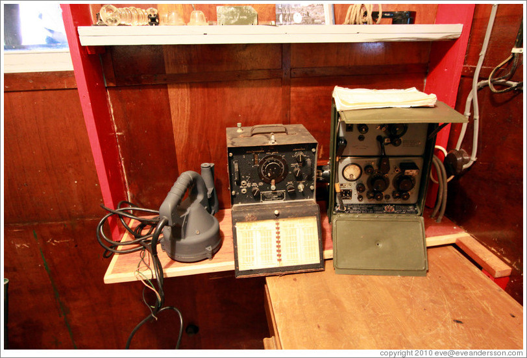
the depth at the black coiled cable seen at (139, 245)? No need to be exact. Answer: Approximately 1103 mm.
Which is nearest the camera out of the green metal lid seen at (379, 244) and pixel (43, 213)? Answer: The green metal lid seen at (379, 244).
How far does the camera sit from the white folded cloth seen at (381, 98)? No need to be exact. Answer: Approximately 977 mm.
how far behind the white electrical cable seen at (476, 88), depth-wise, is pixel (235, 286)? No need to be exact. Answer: Approximately 399 mm.
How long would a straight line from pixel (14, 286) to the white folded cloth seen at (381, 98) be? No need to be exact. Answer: Approximately 1448 mm.
